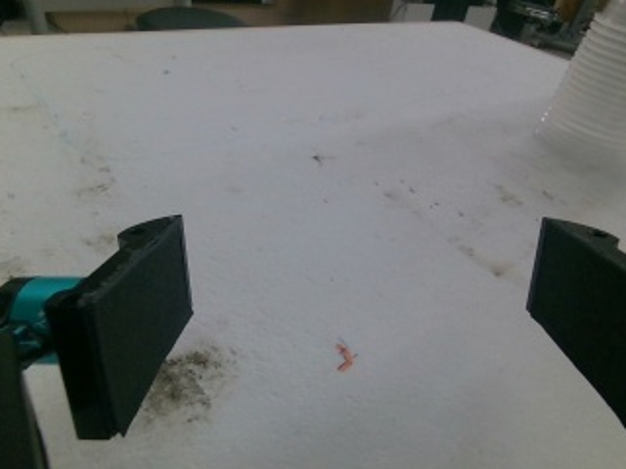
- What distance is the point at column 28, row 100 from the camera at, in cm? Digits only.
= 26
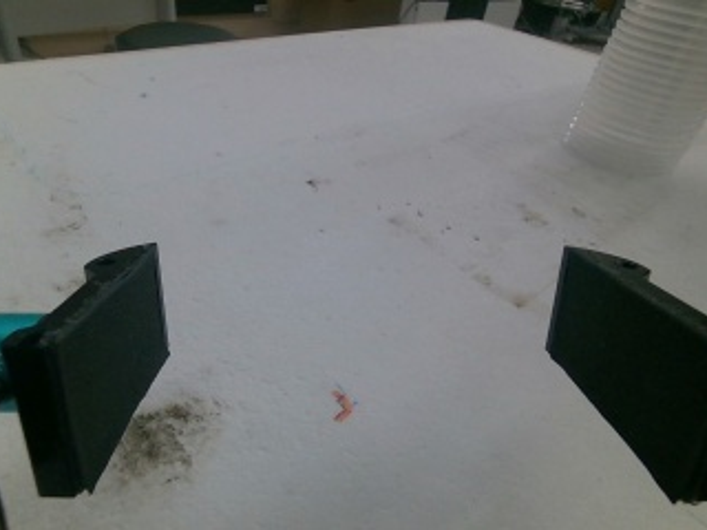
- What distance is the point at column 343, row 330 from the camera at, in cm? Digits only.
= 18
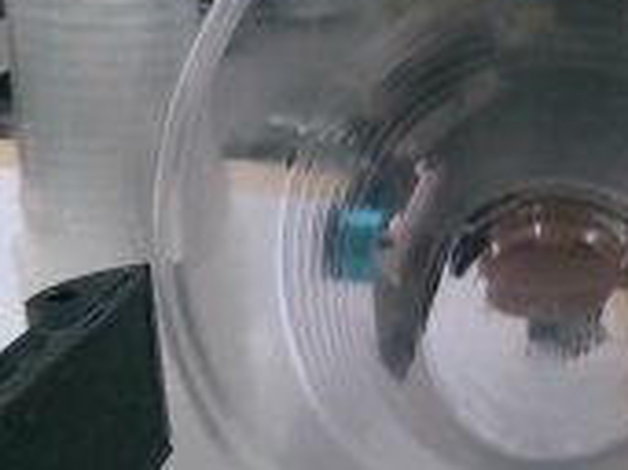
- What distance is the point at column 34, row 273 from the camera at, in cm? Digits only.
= 25
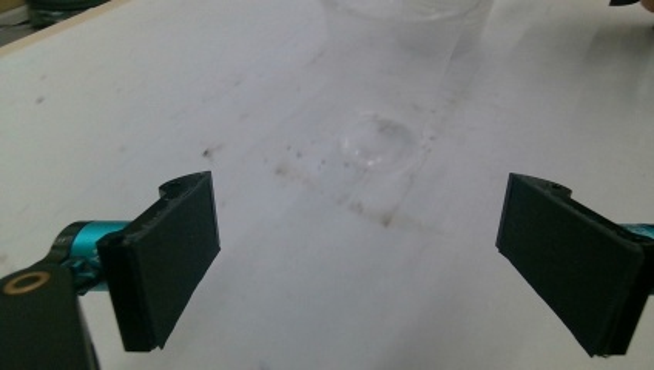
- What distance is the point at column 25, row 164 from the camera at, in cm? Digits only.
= 21
